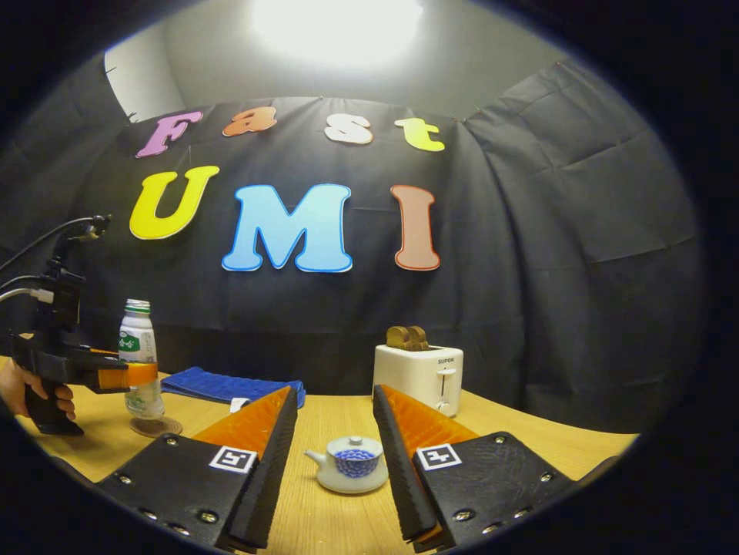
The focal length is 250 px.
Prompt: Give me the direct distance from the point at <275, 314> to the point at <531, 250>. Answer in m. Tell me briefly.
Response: Looks like 0.754m.

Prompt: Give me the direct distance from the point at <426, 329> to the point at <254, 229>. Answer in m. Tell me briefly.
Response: Looks like 0.586m.

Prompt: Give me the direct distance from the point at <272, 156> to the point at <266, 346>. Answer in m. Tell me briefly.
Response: Looks like 0.719m.

